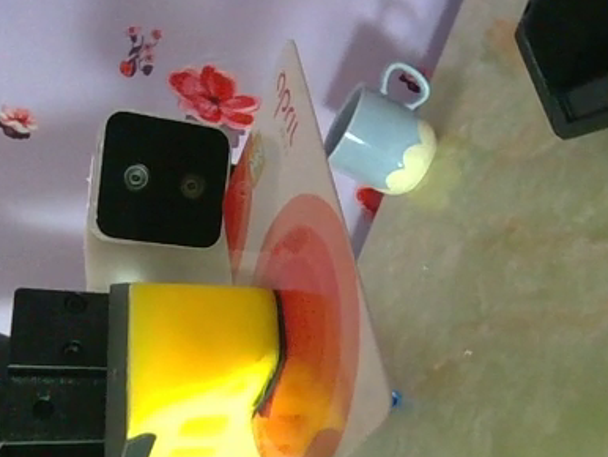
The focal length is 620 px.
Question: camera to the held card at [314, 267] distance pls
No need to be exact. Answer in a sentence.
Answer: Its depth is about 11 centimeters.

Question: distance between point [345, 393] and point [459, 95]? No need to be exact. Answer in a sentence.
Answer: My estimate is 58 centimeters.

Question: what depth is point [459, 95] at
No need to be exact. Answer in a sentence.
Answer: It's about 63 centimeters away.

Question: Report the point-to-point distance between point [205, 383] and the held card at [314, 267]. No need to be exact. Tell me briefly.
Answer: About 3 centimeters.

Question: Distance from point [478, 434] to point [238, 26]? No need to be exact. Tell me briefly.
Answer: Best guess: 61 centimeters.

Question: At what distance from the camera does point [68, 336] appear? No need to be exact. Tell me briefly.
Answer: Approximately 18 centimeters.

